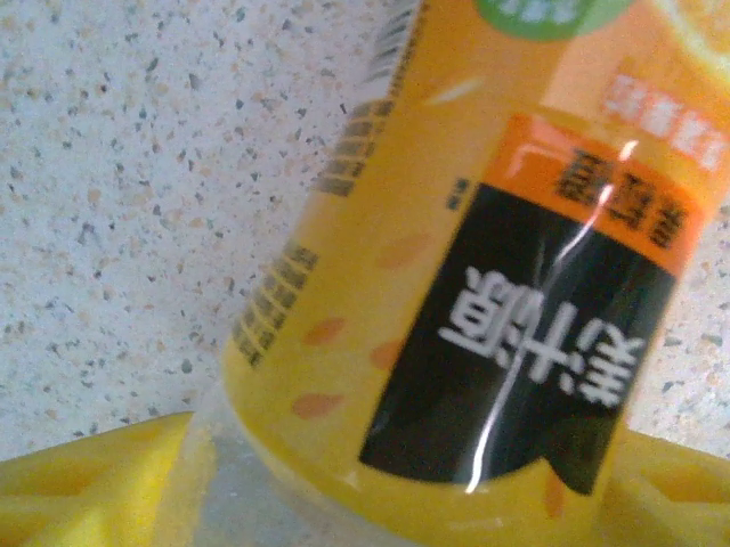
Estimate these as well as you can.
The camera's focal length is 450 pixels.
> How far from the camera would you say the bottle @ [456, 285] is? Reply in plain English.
In this image, the depth of the bottle @ [456, 285] is roughly 0.054 m.
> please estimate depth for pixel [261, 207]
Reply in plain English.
The camera is separated from pixel [261, 207] by 0.109 m.
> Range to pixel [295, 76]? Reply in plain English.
The camera is separated from pixel [295, 76] by 0.106 m.
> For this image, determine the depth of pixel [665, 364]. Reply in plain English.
Pixel [665, 364] appears at a camera distance of 0.100 m.
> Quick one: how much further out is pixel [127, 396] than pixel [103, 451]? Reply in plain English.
Measured from the camera, pixel [127, 396] sits behind pixel [103, 451] by 0.044 m.
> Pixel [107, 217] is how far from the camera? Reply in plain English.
Relative to the camera, pixel [107, 217] sits at a depth of 0.113 m.
